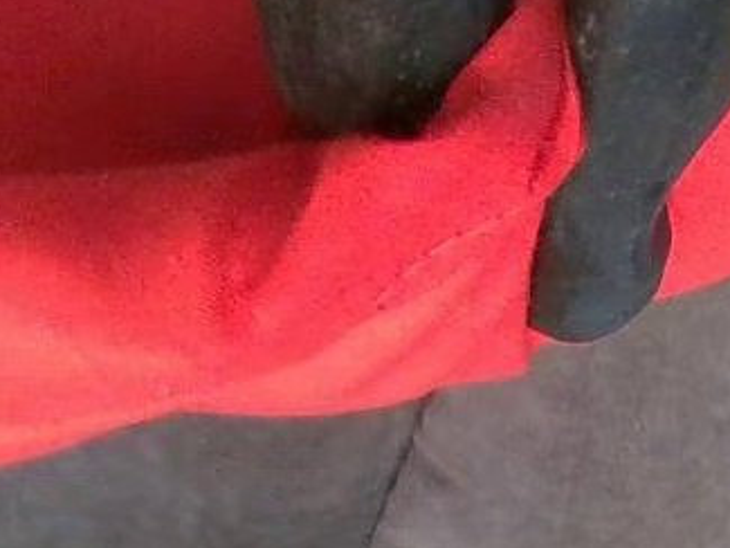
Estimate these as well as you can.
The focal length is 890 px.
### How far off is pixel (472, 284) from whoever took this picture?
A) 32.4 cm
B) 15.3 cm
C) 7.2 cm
C) 7.2 cm

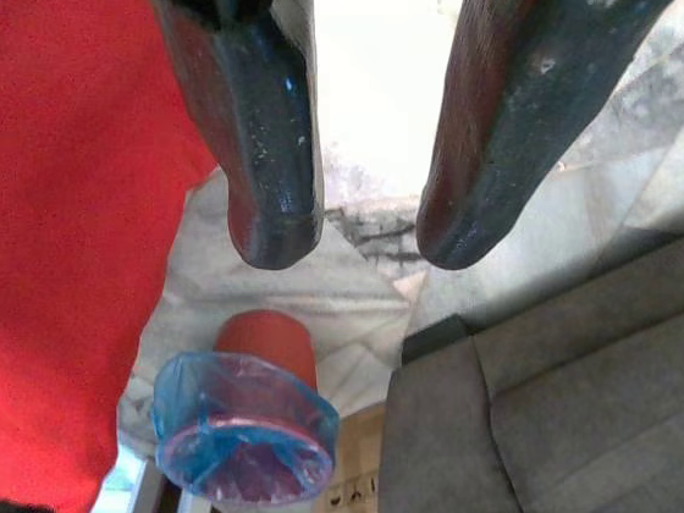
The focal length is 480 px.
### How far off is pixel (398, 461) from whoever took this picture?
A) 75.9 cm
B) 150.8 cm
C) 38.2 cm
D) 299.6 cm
A) 75.9 cm

